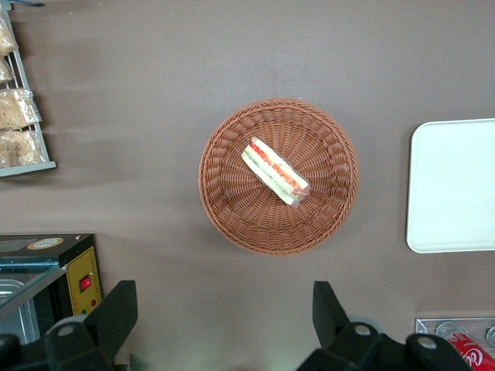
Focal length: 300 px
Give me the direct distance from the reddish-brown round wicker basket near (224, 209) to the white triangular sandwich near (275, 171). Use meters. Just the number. 0.150
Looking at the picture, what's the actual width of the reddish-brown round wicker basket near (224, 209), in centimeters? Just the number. 29.1
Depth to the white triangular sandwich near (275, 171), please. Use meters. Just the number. 0.503
